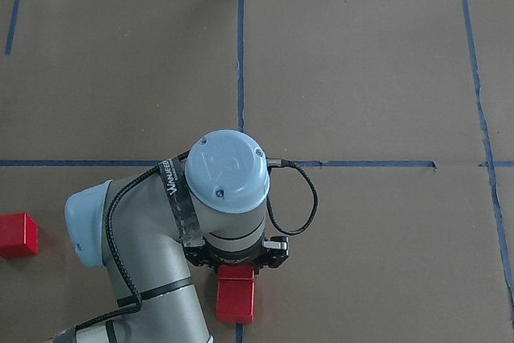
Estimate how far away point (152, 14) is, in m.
1.00
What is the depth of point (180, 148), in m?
0.90
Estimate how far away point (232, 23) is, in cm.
99.0
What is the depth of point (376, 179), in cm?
89.1
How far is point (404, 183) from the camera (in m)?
0.89
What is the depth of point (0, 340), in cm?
79.4
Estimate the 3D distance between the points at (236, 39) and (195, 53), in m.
0.08
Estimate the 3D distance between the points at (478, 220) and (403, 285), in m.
0.16
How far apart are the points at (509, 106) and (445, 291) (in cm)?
34.8
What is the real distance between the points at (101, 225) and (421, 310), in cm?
50.5
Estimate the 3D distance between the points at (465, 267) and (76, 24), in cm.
76.6
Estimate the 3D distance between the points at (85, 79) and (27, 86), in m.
0.10
